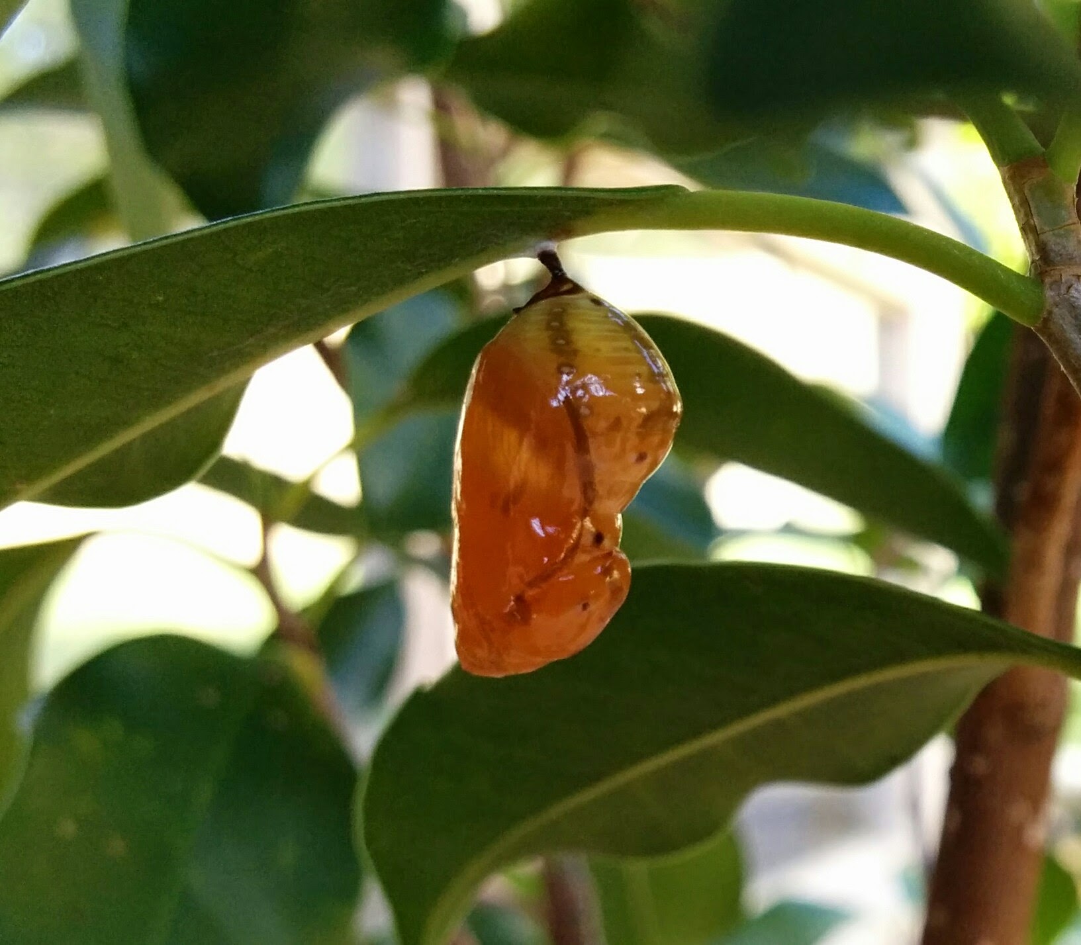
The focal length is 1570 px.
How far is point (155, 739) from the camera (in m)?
0.114
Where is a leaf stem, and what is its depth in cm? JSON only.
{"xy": [835, 229], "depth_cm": 7.0}
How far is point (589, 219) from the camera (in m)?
0.070
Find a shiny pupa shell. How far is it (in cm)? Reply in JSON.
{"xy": [551, 476], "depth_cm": 7.4}
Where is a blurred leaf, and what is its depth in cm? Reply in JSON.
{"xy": [765, 431], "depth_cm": 10.7}
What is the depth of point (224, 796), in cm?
11.4
